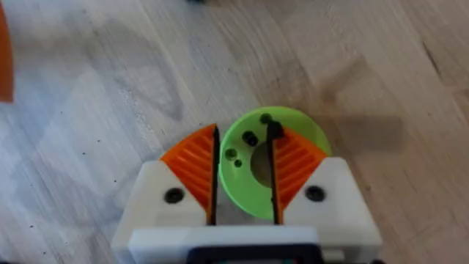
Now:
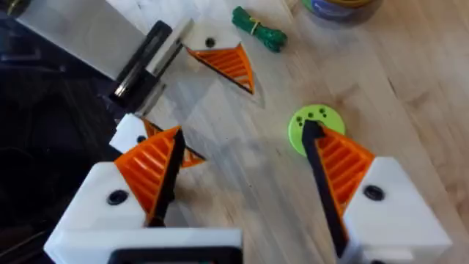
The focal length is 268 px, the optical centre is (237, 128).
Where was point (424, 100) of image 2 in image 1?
out of view
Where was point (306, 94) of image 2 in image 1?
[263, 84]
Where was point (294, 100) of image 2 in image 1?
[241, 95]
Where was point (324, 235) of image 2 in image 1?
out of view
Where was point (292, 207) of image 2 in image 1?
out of view
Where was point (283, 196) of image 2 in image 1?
out of view
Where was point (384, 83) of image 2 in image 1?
[414, 54]
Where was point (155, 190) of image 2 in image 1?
on the gripper
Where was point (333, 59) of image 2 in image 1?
[313, 11]
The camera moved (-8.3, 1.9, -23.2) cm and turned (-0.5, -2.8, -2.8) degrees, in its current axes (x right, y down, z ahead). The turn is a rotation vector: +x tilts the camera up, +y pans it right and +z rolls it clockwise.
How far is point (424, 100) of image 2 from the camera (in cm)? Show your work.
Match in image 1: out of view, so can't triangulate
Depth ≈ 44.1 cm
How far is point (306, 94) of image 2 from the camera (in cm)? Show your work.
Match in image 1: (263, 84)
Lens distortion: small
Corrected for the turn = (263, 84) rotated by (0.5, 2.8, 2.8) degrees = (279, 83)
Parallax in x = 279 - 306 = -27 px
Pixels from centre = 279 - 237 = 42 px
Depth = (focal length * move right - pixels from centre * move ahead) / parallax = (268 * (-8.3) - 42 * (-23.2)) / (-27) = (-2224.4 - (-974.4)) / (-27) = -1250 / (-27) = 46.3 cm
